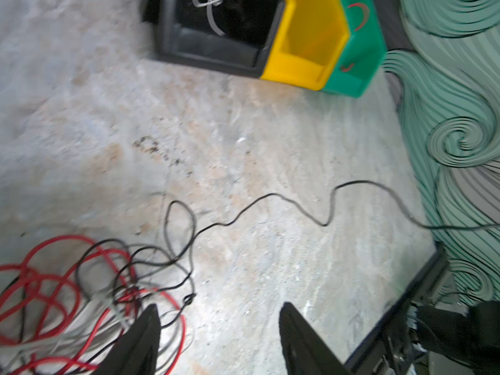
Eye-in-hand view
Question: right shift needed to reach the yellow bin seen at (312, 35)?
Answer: yes

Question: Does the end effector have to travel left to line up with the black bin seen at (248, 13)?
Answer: no

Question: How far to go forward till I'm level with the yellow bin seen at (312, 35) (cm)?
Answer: 29.7 cm along the approach axis.

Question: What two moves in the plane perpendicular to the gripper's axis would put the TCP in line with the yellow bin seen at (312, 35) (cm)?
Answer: Shift 13.5 cm right and 13.1 cm up.

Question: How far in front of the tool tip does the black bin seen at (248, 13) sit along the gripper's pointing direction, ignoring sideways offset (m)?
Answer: 0.244 m ahead.

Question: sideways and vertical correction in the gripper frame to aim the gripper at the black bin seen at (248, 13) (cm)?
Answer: It's 3.7 cm right and 14.5 cm up in the gripper's frame.

